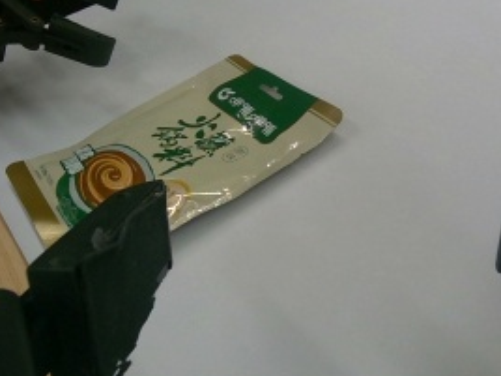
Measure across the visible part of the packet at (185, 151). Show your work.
Actual size ≈ 18.5 cm
Edges: (34, 225), (306, 92)
Apparent size = √((306 − 34)² + (225 − 92)²) = 303 px
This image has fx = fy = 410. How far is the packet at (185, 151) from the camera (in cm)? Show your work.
Distance from the camera = focal length × actual size ÷ apparent size = 410 × 18.5 ÷ 303 = 25.0 cm
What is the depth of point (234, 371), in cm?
18.1
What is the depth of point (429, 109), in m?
0.279
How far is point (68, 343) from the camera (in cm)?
6.4
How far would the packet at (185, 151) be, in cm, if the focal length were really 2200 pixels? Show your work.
Distance from the camera = focal length × actual size ÷ apparent size = 2200 × 18.5 ÷ 303 = 134.3 cm
